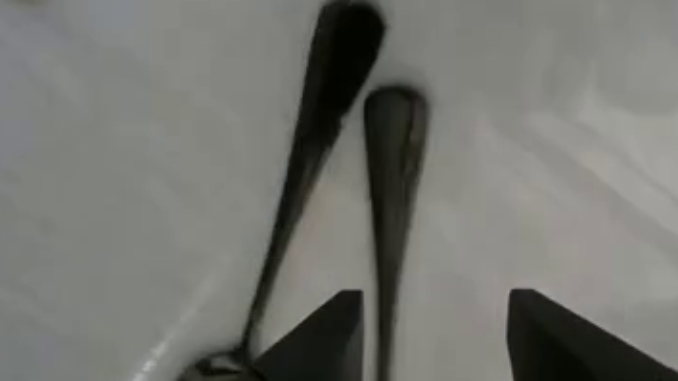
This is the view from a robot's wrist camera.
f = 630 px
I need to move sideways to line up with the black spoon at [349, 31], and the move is 2.2 cm to the left.
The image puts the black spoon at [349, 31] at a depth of 15.8 cm.
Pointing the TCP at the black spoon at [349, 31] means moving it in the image up.
